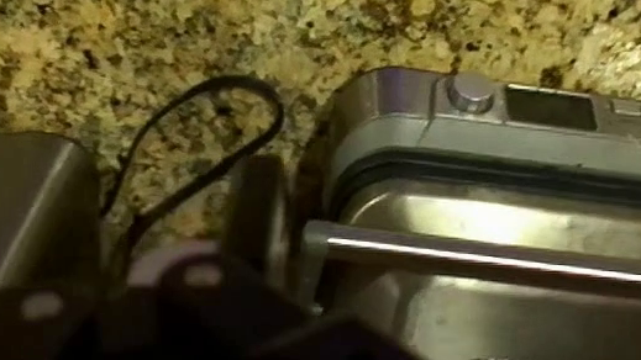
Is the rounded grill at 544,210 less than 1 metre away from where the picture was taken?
yes
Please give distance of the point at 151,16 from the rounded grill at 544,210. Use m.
0.307 metres
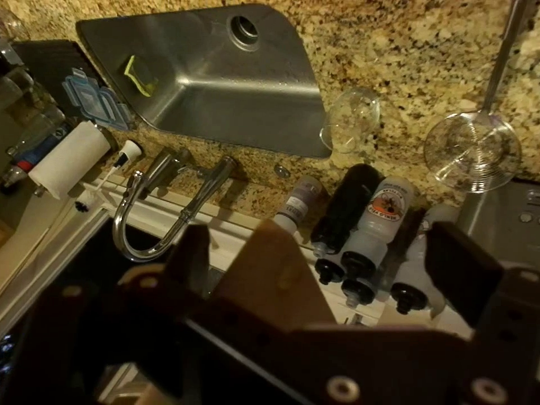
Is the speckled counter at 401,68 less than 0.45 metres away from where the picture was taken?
no
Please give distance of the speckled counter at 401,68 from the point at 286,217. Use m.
0.430 metres
